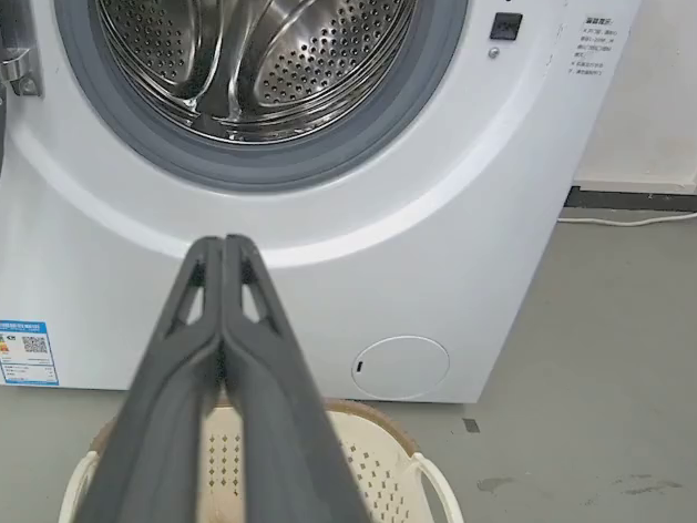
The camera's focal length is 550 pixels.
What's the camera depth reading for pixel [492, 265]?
approximately 23.2 inches

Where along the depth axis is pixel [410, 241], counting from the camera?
approximately 21.8 inches

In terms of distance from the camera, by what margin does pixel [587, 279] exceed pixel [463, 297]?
approximately 16.9 inches

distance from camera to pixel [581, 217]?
approximately 47.4 inches

